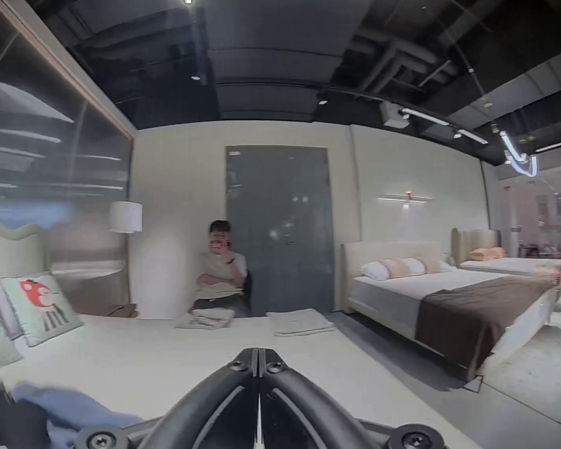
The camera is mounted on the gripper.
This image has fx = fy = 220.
A string stretched from point (151, 288) to point (166, 71) would measure 3.29 metres.
Of point (156, 90) and point (227, 69), nearest the camera position is point (227, 69).
The camera is separated from point (265, 82) by 2.28 metres.
The depth at point (166, 71) is 2.73 metres.
The depth at point (123, 309) is 1.54 metres.
The photo places point (358, 214) at a depth of 3.15 metres.
